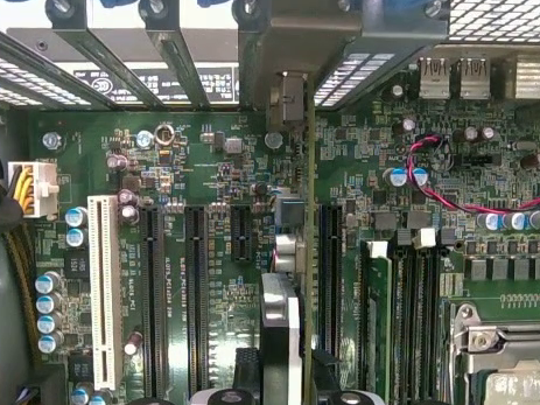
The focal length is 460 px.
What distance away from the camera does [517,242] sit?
0.22m

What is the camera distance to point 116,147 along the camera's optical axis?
20.8cm

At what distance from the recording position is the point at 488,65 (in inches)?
7.81

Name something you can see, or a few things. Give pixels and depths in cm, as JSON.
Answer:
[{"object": "green motherboard", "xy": [216, 155], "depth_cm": 21.1}, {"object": "processor socket", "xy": [525, 389], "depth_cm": 21.7}, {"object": "gpu", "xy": [283, 319], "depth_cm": 13.2}]

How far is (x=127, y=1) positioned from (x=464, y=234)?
0.18 m

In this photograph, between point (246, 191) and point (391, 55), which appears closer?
point (391, 55)

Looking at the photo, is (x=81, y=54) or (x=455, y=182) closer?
(x=81, y=54)

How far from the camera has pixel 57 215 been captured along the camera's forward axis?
0.674ft

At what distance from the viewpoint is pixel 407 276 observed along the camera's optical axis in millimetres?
216

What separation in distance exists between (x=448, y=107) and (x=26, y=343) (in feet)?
0.73

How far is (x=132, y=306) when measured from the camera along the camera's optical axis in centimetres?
20.9

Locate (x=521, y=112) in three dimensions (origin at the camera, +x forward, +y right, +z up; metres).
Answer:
(0.214, 0.116, 0.041)

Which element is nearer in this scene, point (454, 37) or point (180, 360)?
point (454, 37)

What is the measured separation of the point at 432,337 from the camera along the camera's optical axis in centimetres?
21.8

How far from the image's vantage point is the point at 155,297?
210 mm

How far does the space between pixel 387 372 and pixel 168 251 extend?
0.387ft

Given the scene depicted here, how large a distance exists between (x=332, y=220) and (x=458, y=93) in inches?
3.05

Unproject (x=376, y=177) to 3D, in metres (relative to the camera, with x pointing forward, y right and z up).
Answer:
(0.215, 0.049, 0.011)
